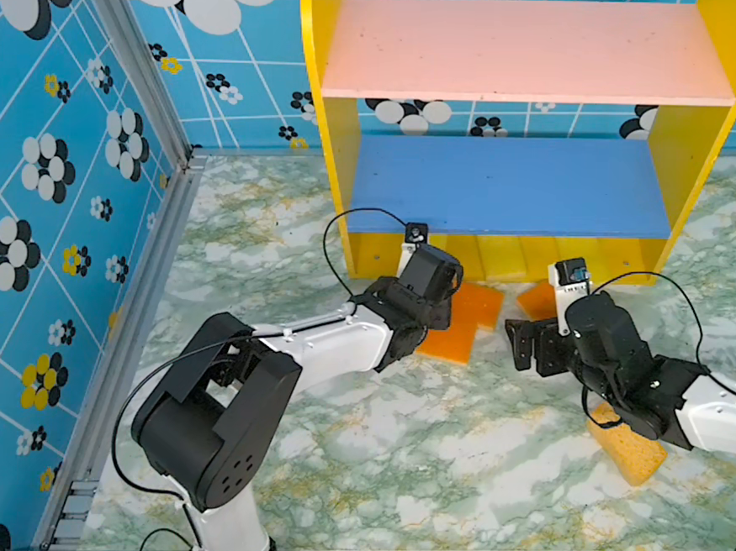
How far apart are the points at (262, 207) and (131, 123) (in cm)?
26.9
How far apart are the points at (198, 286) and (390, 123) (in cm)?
47.0
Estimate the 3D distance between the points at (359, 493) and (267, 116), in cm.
71.8
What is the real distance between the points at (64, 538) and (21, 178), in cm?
48.1
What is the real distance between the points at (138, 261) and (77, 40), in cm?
39.4
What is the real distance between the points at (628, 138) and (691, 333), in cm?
43.3
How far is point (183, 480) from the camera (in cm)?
47.3
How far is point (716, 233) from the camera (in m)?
1.11
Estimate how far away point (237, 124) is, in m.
1.22
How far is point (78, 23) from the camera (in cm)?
94.0
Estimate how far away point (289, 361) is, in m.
0.50
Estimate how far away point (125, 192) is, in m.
1.11
